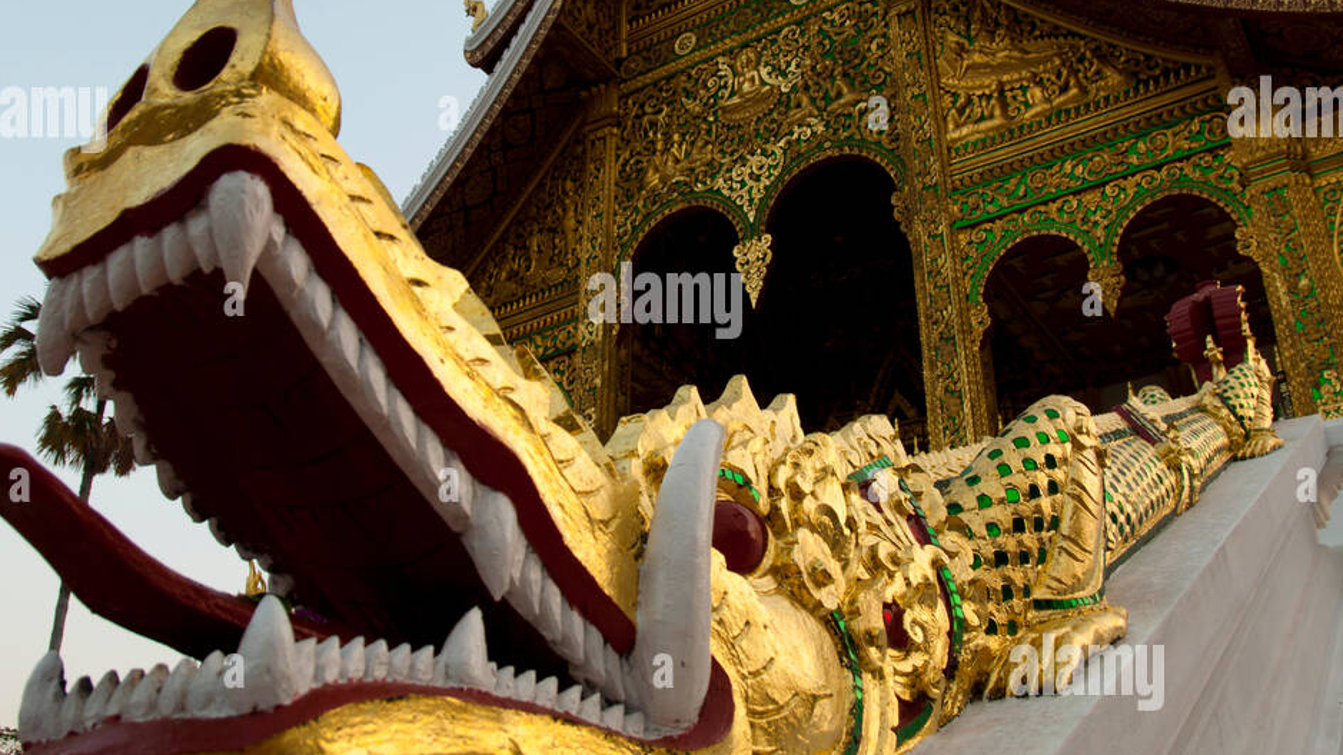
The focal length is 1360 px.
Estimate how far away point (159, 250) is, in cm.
149.6
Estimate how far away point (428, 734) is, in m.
1.486
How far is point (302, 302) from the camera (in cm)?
155.3
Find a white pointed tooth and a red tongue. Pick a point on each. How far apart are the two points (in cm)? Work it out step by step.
White pointed tooth: pixel (678, 585), depth ≈ 184.5 cm
Red tongue: pixel (106, 558), depth ≈ 169.6 cm
Offset in the image plane ≈ 71.9 cm
Depth offset = 184.5 - 169.6 = 14.9 cm
Straight-line distance = √(offset in the image plane² + depth offset²) = √(71.9² + 14.9²) = 73.4 cm
